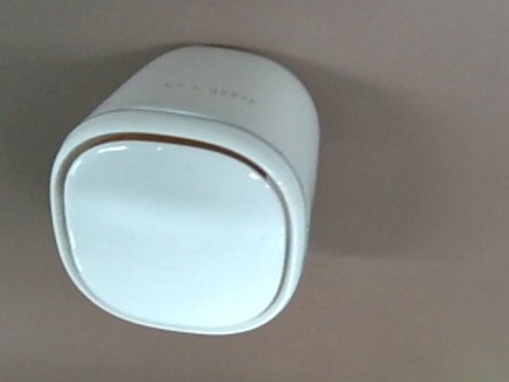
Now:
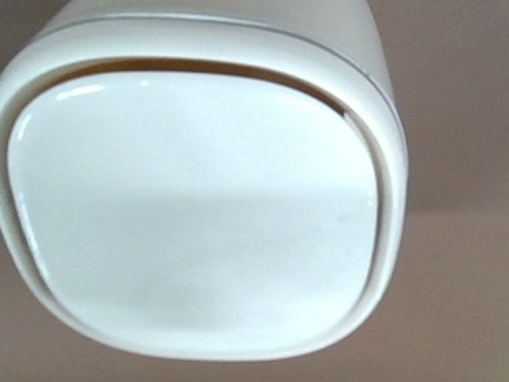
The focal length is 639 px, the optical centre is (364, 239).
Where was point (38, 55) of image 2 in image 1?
[90, 127]
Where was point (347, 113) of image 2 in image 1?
[267, 176]
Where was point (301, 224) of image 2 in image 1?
[237, 240]
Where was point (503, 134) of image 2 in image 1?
[416, 201]
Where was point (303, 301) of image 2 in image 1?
[238, 294]
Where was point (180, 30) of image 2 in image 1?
[171, 120]
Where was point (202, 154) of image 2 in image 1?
[178, 192]
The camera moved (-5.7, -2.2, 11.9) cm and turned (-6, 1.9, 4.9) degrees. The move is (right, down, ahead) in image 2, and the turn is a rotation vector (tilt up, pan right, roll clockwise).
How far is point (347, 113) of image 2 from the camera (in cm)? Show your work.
In image 1: (267, 176)
Lens distortion: small
Without the rotation = (267, 176) rotated by (6, -1.9, -4.9) degrees = (235, 117)
Disparity in x = 235 - 347 = -112 px
Pixels from centre = 235 - 364 = -129 px
Depth = (focal length × move right - pixels from centre × move ahead) / disparity = (639 × (-5.7) - (-129) × 11.9) / (-112) = (-3642.3 - (-1535.1)) / (-112) = -2107.2 / (-112) = 18.8 cm
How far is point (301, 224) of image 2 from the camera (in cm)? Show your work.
In image 1: (237, 240)
Lens distortion: small
Without the rotation = (237, 240) rotated by (6, -1.9, -4.9) degrees = (212, 185)
Disparity in x = 212 - 301 = -89 px
Pixels from centre = 212 - 364 = -152 px
Depth = (focal length × move right - pixels from centre × move ahead) / disparity = (639 × (-5.7) - (-152) × 11.9) / (-89) = (-3642.3 - (-1808.8)) / (-89) = -1833.5 / (-89) = 20.6 cm
